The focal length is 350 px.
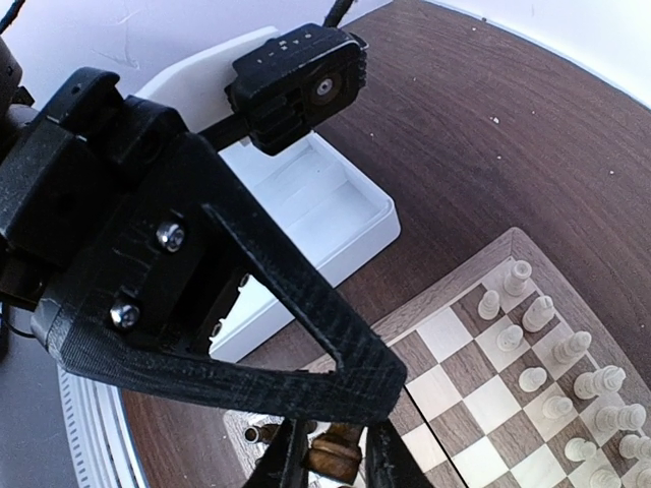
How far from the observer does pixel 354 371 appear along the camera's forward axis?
7.2 centimetres

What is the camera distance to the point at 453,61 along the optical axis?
1.317ft

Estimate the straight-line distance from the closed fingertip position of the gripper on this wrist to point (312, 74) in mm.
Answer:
113

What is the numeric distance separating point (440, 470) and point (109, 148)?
0.241 m

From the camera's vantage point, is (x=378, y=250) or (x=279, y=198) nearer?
(x=378, y=250)

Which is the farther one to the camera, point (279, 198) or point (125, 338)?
point (279, 198)

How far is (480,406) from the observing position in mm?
197

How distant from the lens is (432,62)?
41.3 cm

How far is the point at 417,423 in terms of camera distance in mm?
205

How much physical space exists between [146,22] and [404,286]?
0.531 m

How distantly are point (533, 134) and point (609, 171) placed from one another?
0.091 metres

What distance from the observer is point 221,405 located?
65mm

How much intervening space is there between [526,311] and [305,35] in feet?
0.723

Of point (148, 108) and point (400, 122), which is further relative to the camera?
point (400, 122)

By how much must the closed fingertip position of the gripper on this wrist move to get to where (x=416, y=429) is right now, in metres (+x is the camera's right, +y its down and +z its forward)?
(0.056, 0.071, 0.111)

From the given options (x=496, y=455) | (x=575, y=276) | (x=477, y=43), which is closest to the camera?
(x=496, y=455)

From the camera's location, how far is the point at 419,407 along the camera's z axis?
0.210 metres

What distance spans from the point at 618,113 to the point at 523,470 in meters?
0.381

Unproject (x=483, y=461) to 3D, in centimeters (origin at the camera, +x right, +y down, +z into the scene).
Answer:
(9.9, 14.3, 17.8)

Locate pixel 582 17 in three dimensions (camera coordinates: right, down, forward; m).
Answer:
(0.326, -0.290, 0.298)

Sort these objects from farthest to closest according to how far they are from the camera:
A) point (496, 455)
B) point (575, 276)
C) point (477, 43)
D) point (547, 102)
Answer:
1. point (477, 43)
2. point (547, 102)
3. point (575, 276)
4. point (496, 455)

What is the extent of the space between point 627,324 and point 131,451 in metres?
0.486

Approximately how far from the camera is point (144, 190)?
0.230ft

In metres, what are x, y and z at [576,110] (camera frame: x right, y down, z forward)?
(0.279, -0.149, 0.304)

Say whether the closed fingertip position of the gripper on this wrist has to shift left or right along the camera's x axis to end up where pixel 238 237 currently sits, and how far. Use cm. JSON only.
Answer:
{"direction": "left", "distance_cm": 2.2}

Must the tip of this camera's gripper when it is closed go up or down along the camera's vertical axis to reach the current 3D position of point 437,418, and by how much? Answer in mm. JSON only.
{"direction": "down", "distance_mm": 63}

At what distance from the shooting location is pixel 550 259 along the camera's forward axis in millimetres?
248
